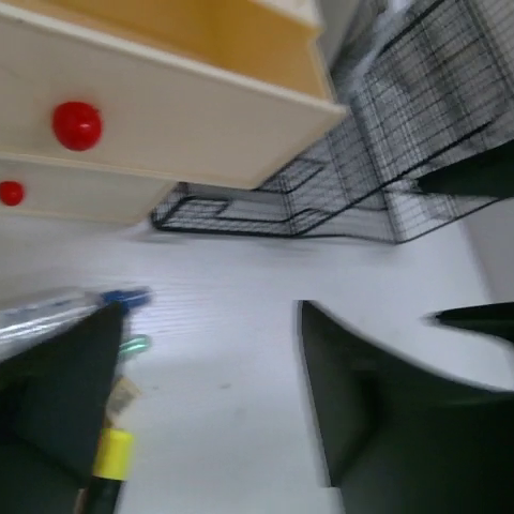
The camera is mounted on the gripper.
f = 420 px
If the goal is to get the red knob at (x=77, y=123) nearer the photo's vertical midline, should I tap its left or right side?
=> left
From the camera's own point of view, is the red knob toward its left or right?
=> left
